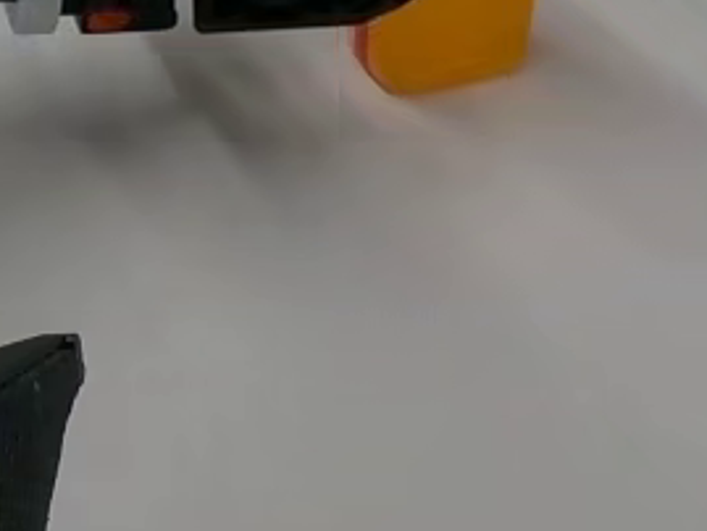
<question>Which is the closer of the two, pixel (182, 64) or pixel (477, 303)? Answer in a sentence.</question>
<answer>Pixel (477, 303) is in front.</answer>
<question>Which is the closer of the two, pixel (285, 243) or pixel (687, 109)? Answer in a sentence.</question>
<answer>Pixel (285, 243) is in front.</answer>
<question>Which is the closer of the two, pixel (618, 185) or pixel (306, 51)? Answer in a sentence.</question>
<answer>Pixel (618, 185) is in front.</answer>
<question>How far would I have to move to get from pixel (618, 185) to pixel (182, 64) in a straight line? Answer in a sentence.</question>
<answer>It comes to 153 millimeters.</answer>
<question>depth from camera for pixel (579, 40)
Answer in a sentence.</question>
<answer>The depth is 374 millimeters.</answer>
